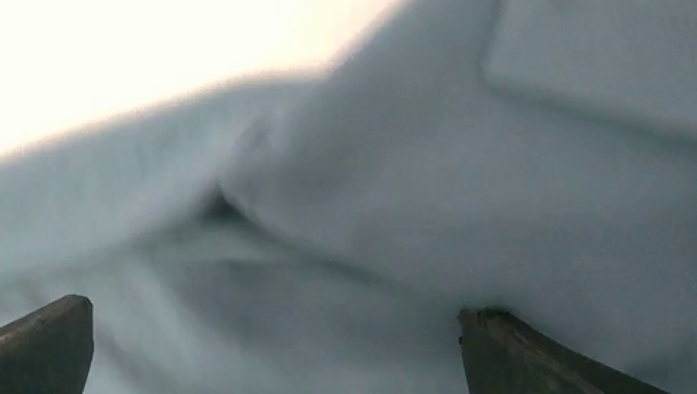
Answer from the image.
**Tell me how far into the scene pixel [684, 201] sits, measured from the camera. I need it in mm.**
137 millimetres

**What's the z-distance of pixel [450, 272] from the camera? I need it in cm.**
14.7 centimetres

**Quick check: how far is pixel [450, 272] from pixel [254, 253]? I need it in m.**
0.051 metres

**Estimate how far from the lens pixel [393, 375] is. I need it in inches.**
6.2 inches

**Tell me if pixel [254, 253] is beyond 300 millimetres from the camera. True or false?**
False

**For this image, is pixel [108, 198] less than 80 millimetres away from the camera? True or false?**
False

